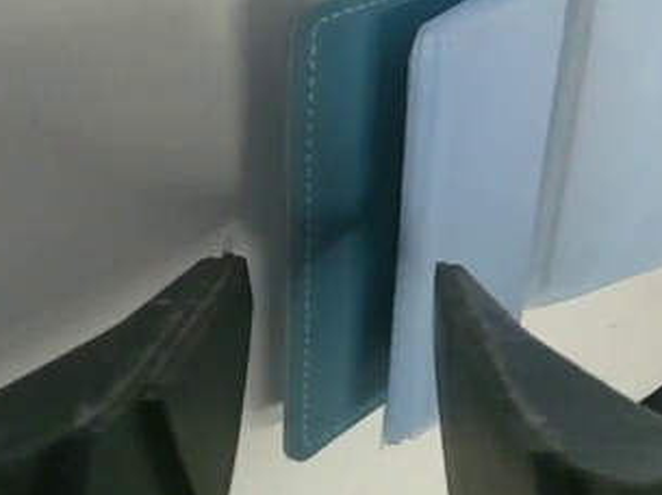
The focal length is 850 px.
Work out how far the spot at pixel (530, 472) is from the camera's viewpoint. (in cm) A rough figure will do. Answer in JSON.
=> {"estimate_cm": 6}
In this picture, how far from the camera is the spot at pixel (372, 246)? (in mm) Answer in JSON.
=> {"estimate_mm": 171}
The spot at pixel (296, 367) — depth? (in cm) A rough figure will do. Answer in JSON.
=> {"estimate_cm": 18}
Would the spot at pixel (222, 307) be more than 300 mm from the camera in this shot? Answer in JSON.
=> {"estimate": false}
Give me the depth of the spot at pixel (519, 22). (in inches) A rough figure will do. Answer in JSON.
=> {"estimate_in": 6}
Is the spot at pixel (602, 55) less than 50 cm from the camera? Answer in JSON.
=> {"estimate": true}
